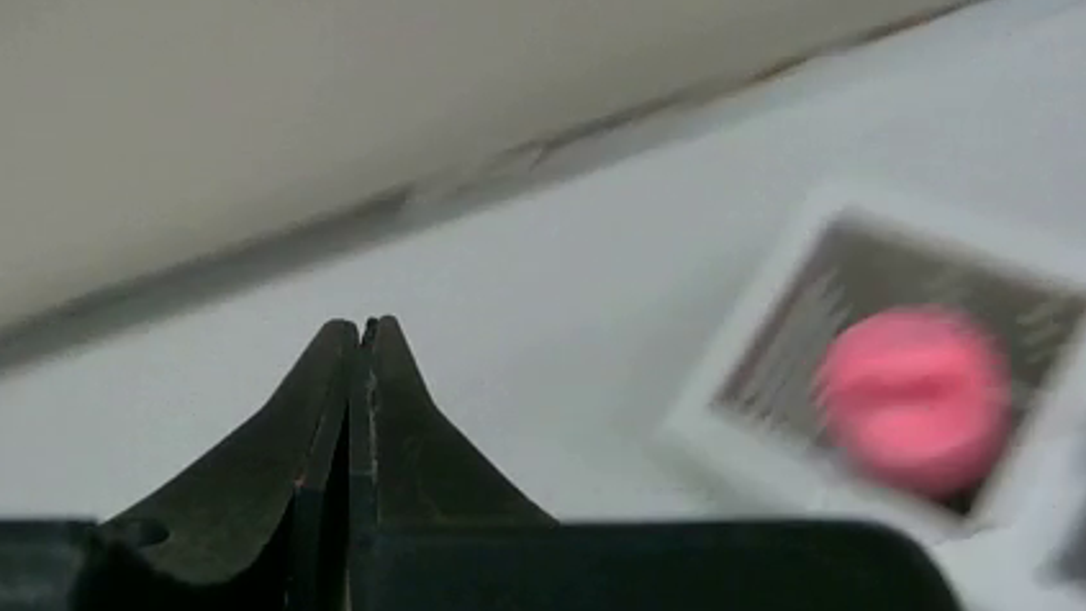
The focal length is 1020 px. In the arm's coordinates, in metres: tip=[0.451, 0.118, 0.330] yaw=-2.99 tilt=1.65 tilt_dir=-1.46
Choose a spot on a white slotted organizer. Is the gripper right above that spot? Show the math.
White slotted organizer: at (781, 329)
Going straight down, the gripper lands: below the picture
Error right in the picture ~ 0.048 m
Error up in the picture ~ 0.100 m
Picture right, in the arm's axes = (cos(yaw), sin(yaw)) = (cos(-2.99), sin(-2.99)) = (-0.989, -0.151)
Picture up, in the arm's axes = (-sin(yaw), cos(yaw)) = (0.151, -0.989)
Move = error right * picture right + error up * picture up = 0.048 * (-0.989, -0.151) + 0.100 * (0.151, -0.989) = (-0.032, -0.106) m
New position = tip + move = (0.451, 0.118) + (-0.032, -0.106) = (0.419, 0.012) m
Distance to move = sqrt((-0.032)**2 + (-0.106)**2) = 0.111 m
Lined up (within 0.02 m)? 0.111 >= 0.02, so no
